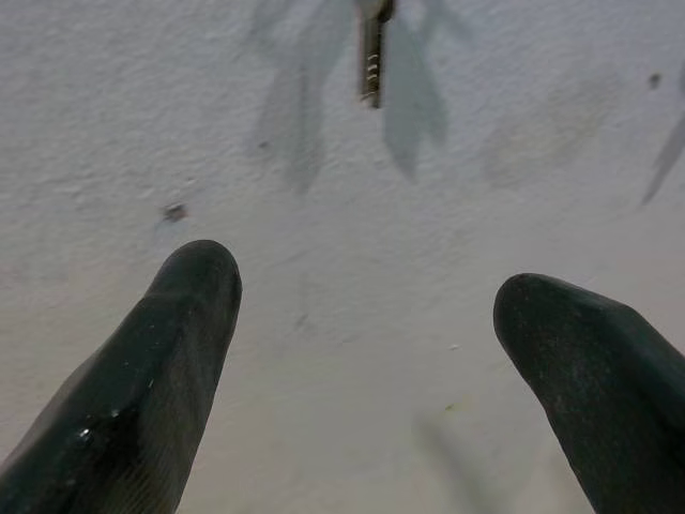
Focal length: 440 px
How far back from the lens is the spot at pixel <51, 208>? It's 14.6 cm away.
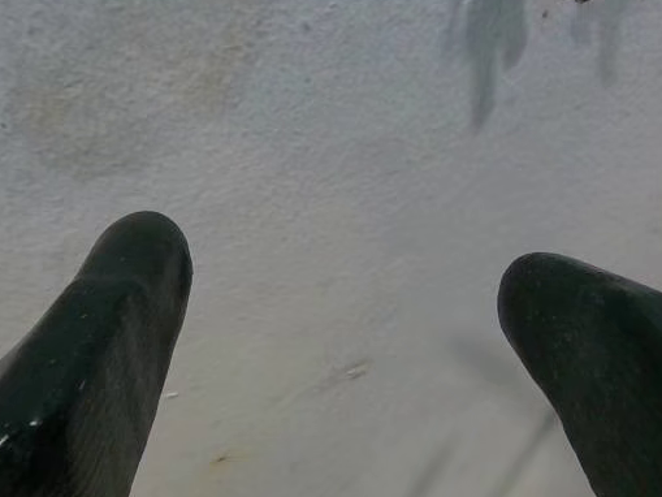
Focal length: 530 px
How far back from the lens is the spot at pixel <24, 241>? It's 15.2 cm away.
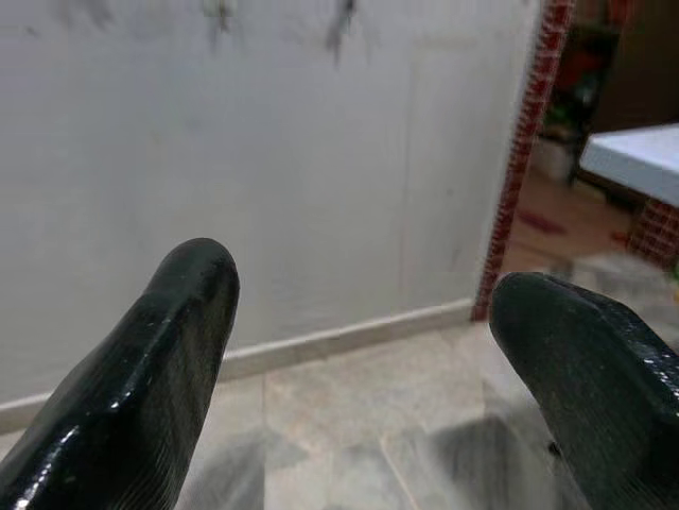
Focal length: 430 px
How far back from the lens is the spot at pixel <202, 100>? It's 82.0 cm away.
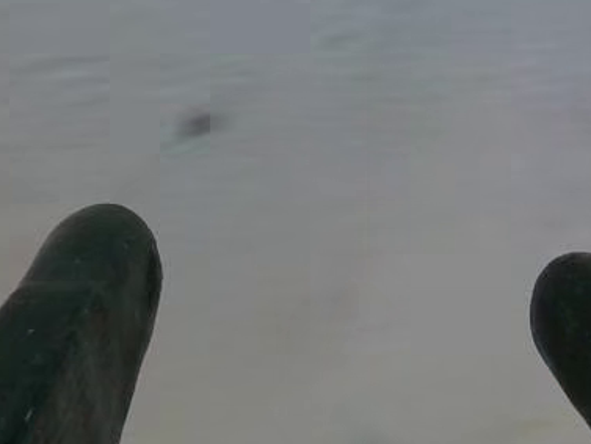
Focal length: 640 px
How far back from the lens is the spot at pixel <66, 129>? It's 14.6 cm away.
